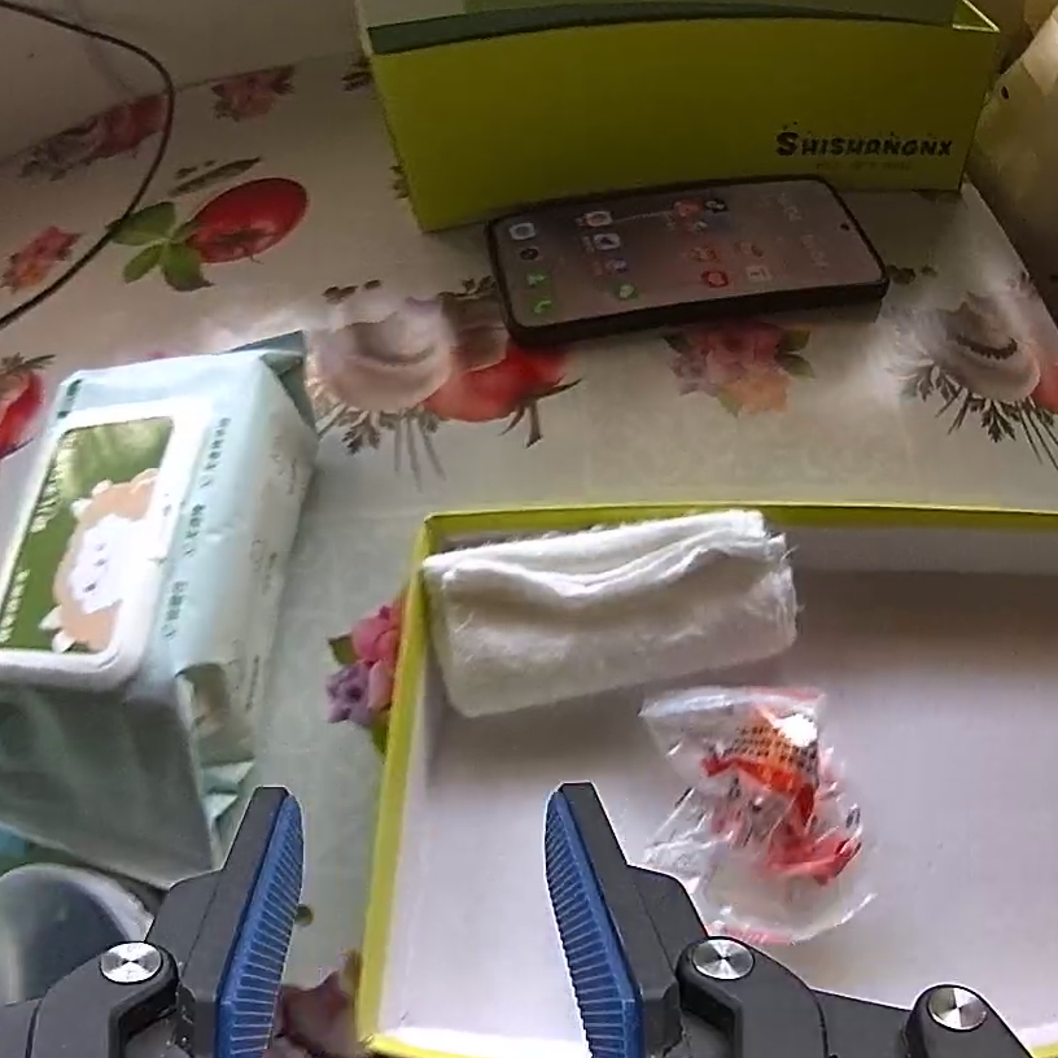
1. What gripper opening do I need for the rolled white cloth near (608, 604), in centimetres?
To fit around the rolled white cloth near (608, 604), the fingers should spread 4.7 cm.
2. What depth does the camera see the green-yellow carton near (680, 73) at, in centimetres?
The depth of the green-yellow carton near (680, 73) is 25.4 cm.
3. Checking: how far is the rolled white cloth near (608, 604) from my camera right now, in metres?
The rolled white cloth near (608, 604) is at a depth of 0.217 m.
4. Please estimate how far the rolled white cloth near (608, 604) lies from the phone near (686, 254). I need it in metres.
The straight-line distance between the rolled white cloth near (608, 604) and the phone near (686, 254) is 0.169 m.
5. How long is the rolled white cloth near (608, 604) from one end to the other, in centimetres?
Measured along its longest side, the rolled white cloth near (608, 604) is about 10.6 cm.
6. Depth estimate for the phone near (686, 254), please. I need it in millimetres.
The estimated depth of the phone near (686, 254) from the camera is 289 mm.
